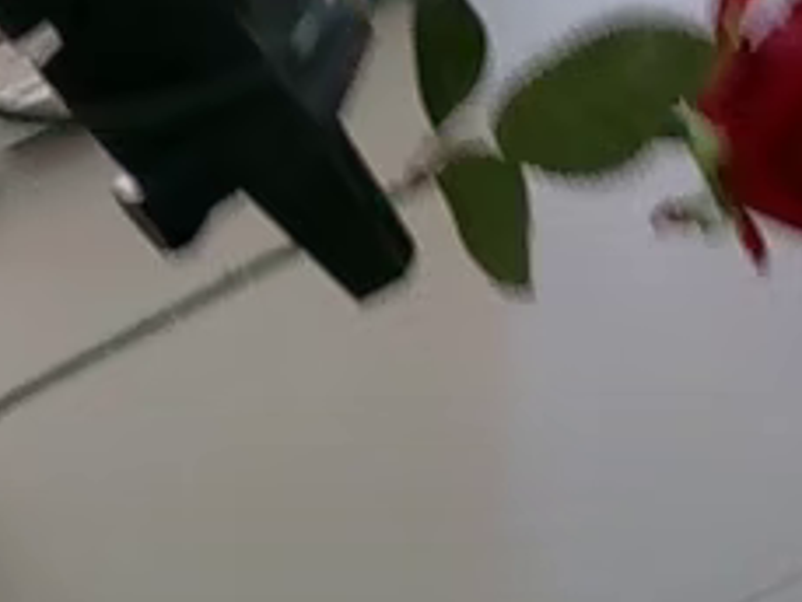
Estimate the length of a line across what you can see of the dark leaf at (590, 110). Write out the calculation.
Physical size ≈ 5.9 cm
Endpoints: (518, 162), (701, 32)
Size in the image = sqrt((701 - 518)^2 + (162 - 32)^2) = 224 px
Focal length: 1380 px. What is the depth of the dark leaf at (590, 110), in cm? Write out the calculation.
Distance from the camera = focal length * physical size / size in the image = 1380 * 5.9 / 224 = 36.3 cm
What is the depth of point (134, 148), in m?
0.377
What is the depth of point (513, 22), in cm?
83.1
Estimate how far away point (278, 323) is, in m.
0.694
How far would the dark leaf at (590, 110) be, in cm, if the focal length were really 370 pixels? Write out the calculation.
Distance from the camera = focal length * physical size / size in the image = 370 * 5.9 / 224 = 9.7 cm
